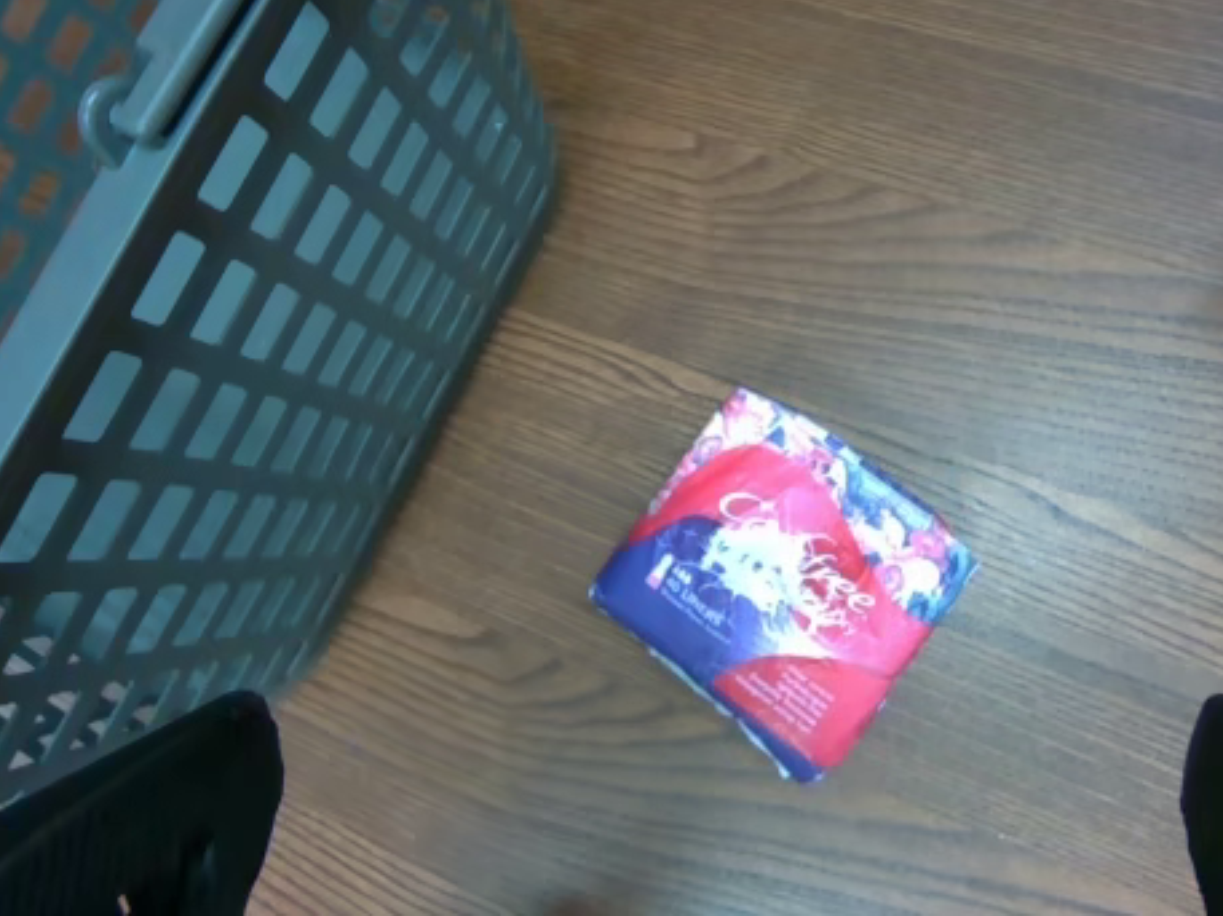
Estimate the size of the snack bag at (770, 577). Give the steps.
Actual span ≈ 12.8 cm
Edges: (659, 496), (899, 671)
Apparent span = sqrt((899 - 659)^2 + (671 - 496)^2) = 297 px
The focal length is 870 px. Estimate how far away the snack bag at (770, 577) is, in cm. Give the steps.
Distance = focal length * actual span / apparent span = 870 * 12.8 / 297 = 37.5 cm
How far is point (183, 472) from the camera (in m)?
0.28
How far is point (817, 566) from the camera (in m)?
0.37
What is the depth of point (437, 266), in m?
0.36
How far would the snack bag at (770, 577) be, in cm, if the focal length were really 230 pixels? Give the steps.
Distance = focal length * actual span / apparent span = 230 * 12.8 / 297 = 9.9 cm
